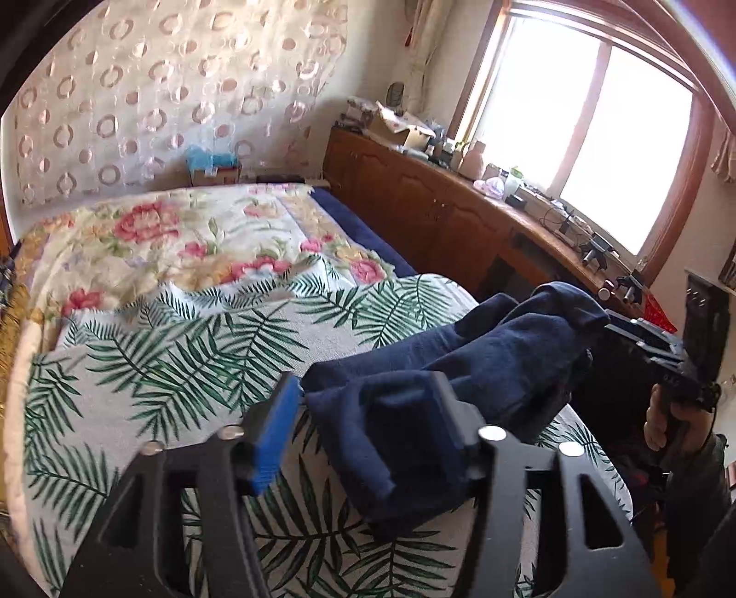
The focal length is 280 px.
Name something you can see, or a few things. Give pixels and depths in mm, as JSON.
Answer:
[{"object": "wooden sideboard", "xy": [460, 221], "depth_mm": 1238}, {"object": "small garment", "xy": [483, 368], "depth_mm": 175}, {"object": "palm-leaf cover", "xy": [152, 368], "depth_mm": 176}]

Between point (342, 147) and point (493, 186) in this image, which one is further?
point (342, 147)

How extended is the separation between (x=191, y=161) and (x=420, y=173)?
1.321 meters

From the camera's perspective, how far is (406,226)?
58.67 inches

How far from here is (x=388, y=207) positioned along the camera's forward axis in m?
1.548

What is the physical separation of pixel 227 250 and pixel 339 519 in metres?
0.760

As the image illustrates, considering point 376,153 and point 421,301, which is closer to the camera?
point 421,301

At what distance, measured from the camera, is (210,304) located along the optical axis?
554 millimetres

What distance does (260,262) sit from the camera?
2.399ft

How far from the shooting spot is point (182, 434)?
15.2 centimetres

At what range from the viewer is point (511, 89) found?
1106 millimetres

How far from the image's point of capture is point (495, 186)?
3.791 feet

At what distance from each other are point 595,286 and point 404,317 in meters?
0.970

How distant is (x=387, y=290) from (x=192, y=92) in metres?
1.742

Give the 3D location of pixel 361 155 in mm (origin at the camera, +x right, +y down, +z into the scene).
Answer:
(0, -963, 1595)

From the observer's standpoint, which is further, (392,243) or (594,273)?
(392,243)

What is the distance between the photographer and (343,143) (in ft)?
5.488

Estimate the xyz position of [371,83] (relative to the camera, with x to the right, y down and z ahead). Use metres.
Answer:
(0.073, -1.628, 1.579)
